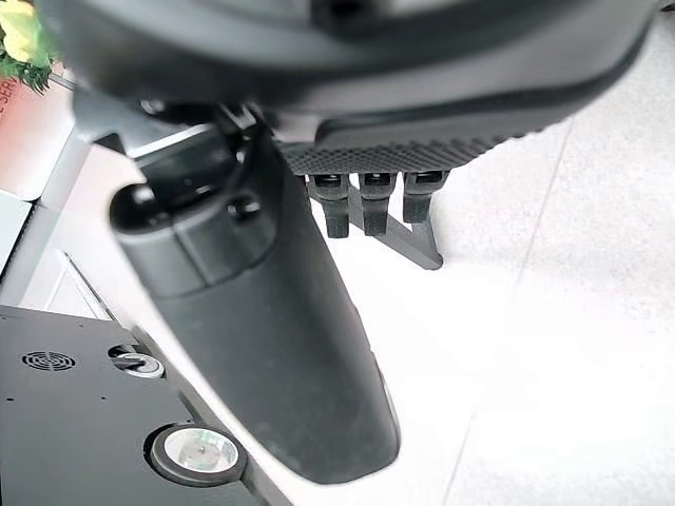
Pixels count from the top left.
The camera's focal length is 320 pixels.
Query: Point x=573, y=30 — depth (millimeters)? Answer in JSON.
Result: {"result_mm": 44}
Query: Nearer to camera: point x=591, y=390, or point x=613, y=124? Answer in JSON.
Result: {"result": "point x=591, y=390"}
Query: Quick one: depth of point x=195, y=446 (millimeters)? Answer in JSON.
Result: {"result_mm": 624}
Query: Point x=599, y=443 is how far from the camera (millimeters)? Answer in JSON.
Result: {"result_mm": 348}
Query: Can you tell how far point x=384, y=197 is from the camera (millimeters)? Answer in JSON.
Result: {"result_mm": 164}
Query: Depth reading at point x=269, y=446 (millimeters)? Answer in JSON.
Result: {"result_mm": 72}
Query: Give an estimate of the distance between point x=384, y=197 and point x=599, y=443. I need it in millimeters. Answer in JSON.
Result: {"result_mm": 400}
